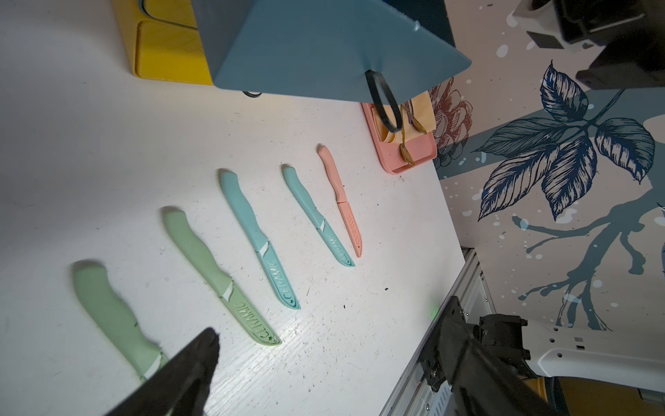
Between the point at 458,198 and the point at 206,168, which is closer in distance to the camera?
the point at 206,168

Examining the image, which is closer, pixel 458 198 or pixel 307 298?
pixel 307 298

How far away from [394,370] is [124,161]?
44.1cm

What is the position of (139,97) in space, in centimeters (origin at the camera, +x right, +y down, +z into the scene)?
(-17.9, -9.2, 21.8)

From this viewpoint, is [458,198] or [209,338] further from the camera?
[458,198]

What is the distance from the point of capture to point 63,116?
0.18 metres

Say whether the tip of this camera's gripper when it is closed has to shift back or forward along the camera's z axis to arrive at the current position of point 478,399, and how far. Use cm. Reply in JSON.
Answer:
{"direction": "back", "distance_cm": 1.9}

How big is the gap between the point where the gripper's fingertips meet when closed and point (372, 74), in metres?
0.13

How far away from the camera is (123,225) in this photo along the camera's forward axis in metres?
0.20

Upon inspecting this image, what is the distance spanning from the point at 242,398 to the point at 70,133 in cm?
26.3

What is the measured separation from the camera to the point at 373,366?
349 millimetres

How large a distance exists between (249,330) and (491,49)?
737 millimetres

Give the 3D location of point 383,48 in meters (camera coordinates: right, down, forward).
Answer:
(0.028, -0.076, 0.122)

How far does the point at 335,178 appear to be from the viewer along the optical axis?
36.5 cm

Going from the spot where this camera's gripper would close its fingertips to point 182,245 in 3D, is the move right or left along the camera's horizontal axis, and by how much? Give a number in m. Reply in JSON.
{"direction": "left", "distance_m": 0.139}

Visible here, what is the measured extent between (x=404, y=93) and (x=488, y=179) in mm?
576

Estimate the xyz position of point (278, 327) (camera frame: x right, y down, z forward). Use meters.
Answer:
(-0.060, 0.132, 0.265)

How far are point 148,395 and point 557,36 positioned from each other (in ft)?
0.95

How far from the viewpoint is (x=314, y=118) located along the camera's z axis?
36.6 centimetres

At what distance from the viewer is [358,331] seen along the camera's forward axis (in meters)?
0.34

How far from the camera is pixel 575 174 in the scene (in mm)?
525

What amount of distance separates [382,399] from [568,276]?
1.902 feet

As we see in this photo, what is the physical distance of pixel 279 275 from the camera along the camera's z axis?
0.892 ft

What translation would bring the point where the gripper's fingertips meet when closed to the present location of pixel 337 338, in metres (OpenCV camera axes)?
(0.009, 0.121, 0.220)

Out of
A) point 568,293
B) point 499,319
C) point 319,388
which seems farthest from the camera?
point 568,293

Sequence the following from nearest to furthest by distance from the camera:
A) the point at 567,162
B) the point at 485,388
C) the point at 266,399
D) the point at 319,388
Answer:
the point at 485,388, the point at 266,399, the point at 319,388, the point at 567,162

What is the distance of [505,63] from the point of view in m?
0.55
